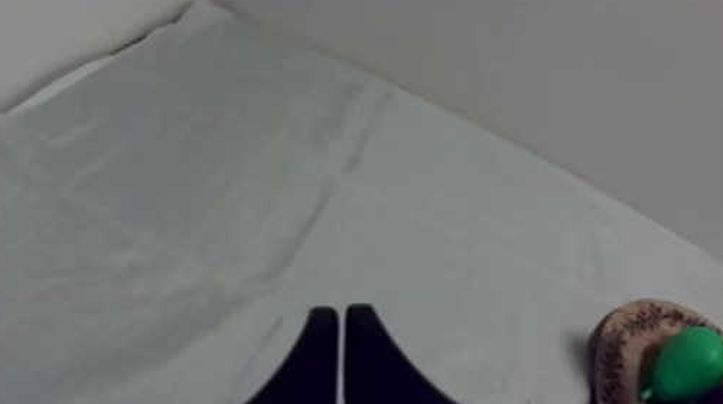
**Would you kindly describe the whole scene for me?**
The view looks down on a surface spread with a pale, creased covering, with plain light walls or panels behind it. Two dark gripper fingers poke in at the bottom edge. In the lower right corner, a smooth green object sits in a round brown dish with a dark speckled rim, partly cut off by the frame.

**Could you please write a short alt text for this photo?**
A robot gripper's dark fingers over a pale, creased covering, with a green object in a brown patterned dish at the lower right.

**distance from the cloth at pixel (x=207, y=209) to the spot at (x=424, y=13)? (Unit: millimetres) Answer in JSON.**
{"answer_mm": 374}

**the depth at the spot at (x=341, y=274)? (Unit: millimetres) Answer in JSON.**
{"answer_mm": 417}

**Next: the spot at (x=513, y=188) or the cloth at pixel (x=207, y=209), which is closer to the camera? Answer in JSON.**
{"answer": "cloth at pixel (x=207, y=209)"}

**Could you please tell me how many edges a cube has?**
Twelve edges

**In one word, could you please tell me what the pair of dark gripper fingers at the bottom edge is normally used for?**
Grasping

